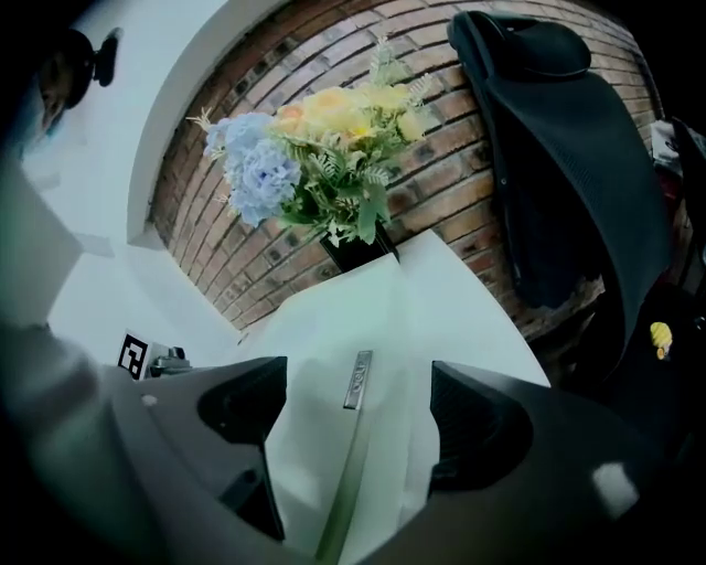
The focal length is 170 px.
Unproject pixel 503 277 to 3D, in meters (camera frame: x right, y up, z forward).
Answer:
(0.409, 0.002, 0.373)

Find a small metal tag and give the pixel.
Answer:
[356,380]

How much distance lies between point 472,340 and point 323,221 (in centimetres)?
17.8

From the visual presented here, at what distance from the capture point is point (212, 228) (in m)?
0.426

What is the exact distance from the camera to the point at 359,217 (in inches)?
5.86

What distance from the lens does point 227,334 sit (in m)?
0.640

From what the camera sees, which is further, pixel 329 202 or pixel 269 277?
pixel 269 277

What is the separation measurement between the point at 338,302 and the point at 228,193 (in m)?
0.456

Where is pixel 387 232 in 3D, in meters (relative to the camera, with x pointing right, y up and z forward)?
(0.073, 0.104, 0.368)

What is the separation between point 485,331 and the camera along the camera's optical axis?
11.7 cm

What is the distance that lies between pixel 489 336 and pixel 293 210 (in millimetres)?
220

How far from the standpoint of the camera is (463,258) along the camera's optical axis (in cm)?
36.8

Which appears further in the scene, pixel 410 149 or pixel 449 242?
pixel 449 242

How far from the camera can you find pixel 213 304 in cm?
61.8

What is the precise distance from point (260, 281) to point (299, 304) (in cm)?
38.0

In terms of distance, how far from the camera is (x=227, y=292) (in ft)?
1.835

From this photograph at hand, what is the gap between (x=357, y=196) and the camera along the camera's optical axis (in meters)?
0.153

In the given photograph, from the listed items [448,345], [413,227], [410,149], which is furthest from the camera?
[413,227]
